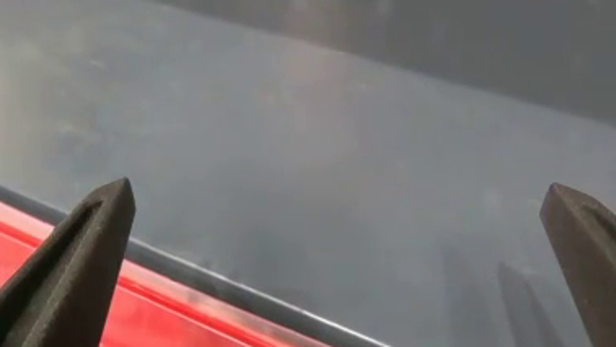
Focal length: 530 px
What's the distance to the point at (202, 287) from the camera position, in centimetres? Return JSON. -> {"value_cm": 16.3}
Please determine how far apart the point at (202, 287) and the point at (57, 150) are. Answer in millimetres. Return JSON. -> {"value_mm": 82}
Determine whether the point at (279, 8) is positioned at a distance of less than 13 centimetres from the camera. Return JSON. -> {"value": false}
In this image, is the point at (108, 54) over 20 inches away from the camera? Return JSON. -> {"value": false}
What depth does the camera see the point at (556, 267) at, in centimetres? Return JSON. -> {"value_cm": 17.1}
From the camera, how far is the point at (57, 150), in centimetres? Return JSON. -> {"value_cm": 19.8}
